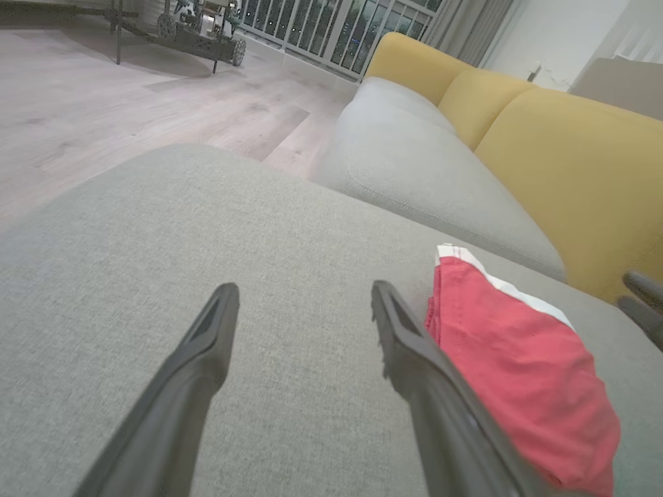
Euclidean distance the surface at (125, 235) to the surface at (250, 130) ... 1.572 metres
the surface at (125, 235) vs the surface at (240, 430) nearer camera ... The surface at (240, 430)
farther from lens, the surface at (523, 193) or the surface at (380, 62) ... The surface at (380, 62)
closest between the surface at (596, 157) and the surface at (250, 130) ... The surface at (596, 157)
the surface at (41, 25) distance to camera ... 1.794 metres
